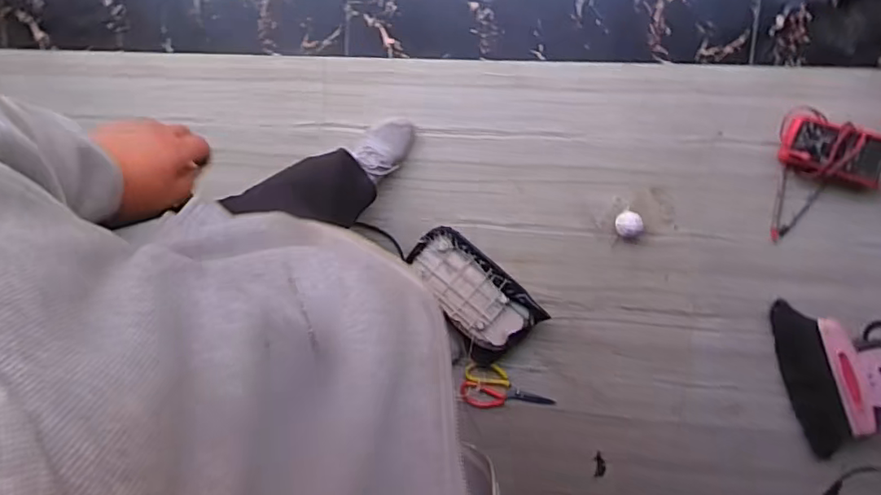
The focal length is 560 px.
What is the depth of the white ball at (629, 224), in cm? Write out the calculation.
Edges: (614, 224), (644, 224)
Actual size parallel to the image plane ≈ 6.2 cm
Size in pixels = 644 − 614 = 30 px
Distance = focal length × actual size / size in pixels = 560 × 6.2 / 30 = 115.7 cm
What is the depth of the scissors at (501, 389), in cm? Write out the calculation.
Edges: (460, 397), (556, 402)
Actual size parallel to the image plane ≈ 21.5 cm
Size in pixels = √((556 − 460)² + (402 − 397)²) = 96 px
Distance = focal length × actual size / size in pixels = 560 × 21.5 / 96 = 125.4 cm
